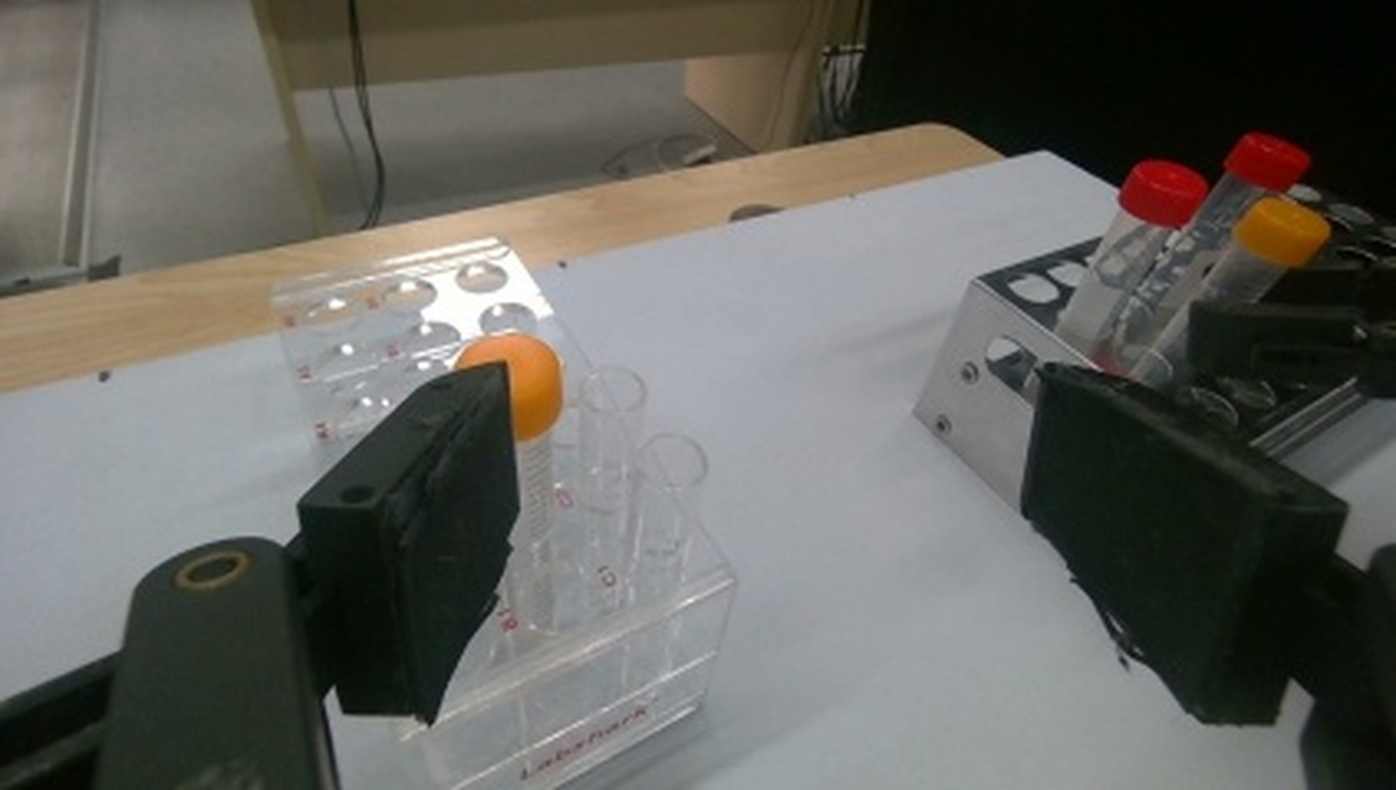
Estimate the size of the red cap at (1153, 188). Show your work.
Physical span ≈ 2.1 cm
Edge pixels: (1129, 176), (1197, 209)
Span in the image = √((1197 − 1129)² + (209 − 176)²) = 76 px
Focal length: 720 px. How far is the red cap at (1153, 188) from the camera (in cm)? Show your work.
Distance = focal length × physical span / span in the image = 720 × 2.1 / 76 = 19.9 cm
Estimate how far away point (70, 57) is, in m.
2.040
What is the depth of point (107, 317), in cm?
34.0
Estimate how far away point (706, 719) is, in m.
0.214
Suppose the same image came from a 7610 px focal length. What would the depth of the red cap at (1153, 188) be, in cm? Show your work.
Distance = focal length × physical span / span in the image = 7610 × 2.1 / 76 = 210.3 cm
